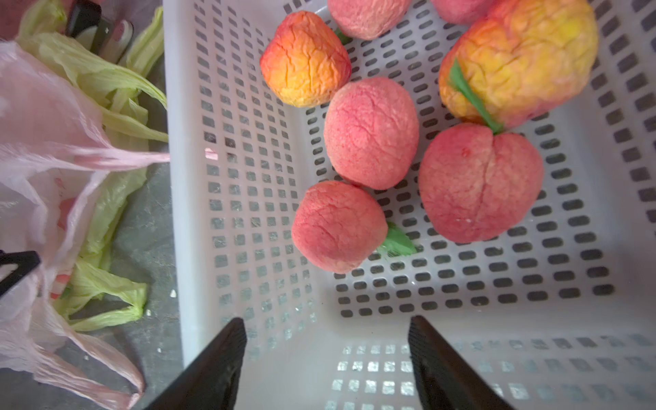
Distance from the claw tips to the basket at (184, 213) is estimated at 9.5 cm.
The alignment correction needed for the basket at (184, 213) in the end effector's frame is 7.8 cm to the left and 2.5 cm up.
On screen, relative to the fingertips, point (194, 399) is lower.
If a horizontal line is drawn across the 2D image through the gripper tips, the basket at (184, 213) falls above it.
